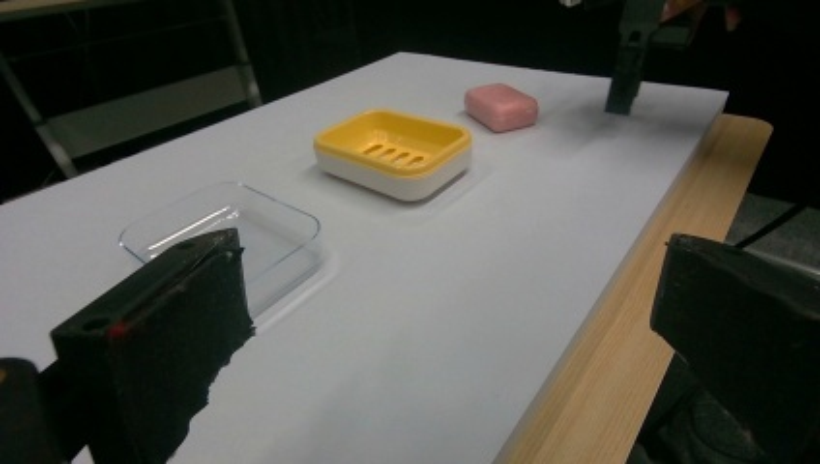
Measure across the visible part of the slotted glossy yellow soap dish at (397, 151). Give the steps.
Real span ≈ 14.0 cm
Edges: (317, 136), (464, 170)
Apparent span = √((464 - 317)² + (170 - 136)²) = 151 px
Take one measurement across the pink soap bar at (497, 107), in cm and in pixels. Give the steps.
Real span ≈ 7.7 cm
Edges: (467, 107), (536, 107)
Apparent span = 536 - 467 = 69 px
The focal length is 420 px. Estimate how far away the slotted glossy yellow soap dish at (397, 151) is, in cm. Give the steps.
Depth = focal length × real span / apparent span = 420 × 14.0 / 151 = 38.9 cm
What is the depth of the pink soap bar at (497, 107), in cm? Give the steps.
Depth = focal length × real span / apparent span = 420 × 7.7 / 69 = 46.9 cm
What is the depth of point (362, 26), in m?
1.61
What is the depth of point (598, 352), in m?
0.23
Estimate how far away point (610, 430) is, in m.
0.20
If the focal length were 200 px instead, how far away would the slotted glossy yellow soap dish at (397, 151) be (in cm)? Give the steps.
Depth = focal length × real span / apparent span = 200 × 14.0 / 151 = 18.5 cm
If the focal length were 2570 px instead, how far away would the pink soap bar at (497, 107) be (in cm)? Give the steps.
Depth = focal length × real span / apparent span = 2570 × 7.7 / 69 = 286.8 cm
